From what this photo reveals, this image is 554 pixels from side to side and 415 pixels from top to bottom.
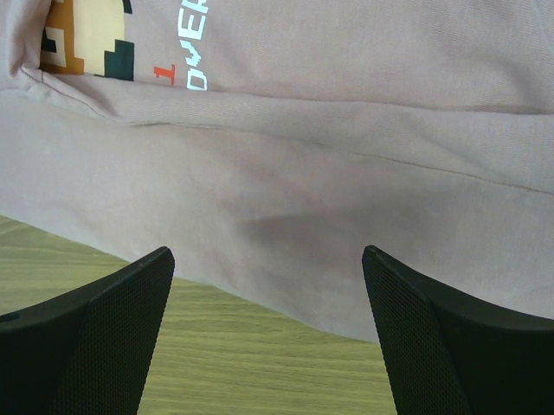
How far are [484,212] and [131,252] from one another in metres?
0.208

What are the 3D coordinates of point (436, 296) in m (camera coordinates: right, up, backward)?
(0.041, -0.023, -0.089)

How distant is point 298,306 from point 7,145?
0.230 metres

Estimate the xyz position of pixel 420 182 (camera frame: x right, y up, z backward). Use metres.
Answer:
(0.066, 0.012, -0.158)

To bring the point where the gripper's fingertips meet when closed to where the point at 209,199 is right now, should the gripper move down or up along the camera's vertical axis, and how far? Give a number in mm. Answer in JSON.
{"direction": "up", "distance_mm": 25}

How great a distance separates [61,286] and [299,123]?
0.763ft

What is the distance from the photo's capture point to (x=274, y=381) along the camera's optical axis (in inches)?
8.89

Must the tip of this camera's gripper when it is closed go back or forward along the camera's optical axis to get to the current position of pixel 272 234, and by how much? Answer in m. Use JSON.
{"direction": "forward", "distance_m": 0.043}

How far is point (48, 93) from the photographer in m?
0.192

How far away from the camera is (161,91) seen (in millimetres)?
184

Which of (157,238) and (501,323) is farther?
(157,238)

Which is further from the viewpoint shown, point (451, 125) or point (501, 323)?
point (451, 125)

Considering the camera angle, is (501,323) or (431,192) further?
(431,192)

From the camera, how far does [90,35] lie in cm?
19.0

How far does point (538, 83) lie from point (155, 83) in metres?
0.180

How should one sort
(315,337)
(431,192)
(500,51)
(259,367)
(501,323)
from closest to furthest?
(501,323)
(500,51)
(431,192)
(315,337)
(259,367)

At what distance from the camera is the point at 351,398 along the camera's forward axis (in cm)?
21.0

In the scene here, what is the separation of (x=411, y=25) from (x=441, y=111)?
0.127 ft

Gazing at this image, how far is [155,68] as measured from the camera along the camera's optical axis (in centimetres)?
18.3

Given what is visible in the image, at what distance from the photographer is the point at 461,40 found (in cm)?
13.8

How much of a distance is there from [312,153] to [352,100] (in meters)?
0.031

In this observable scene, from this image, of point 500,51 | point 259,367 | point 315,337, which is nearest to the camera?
point 500,51

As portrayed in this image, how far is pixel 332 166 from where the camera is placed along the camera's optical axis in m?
0.168

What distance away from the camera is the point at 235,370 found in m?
0.234

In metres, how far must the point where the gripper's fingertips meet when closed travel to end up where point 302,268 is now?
0.050

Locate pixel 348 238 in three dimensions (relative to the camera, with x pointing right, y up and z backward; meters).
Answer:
(0.036, -0.015, -0.177)

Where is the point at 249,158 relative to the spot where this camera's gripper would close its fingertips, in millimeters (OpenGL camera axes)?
(-10, 47, -32)
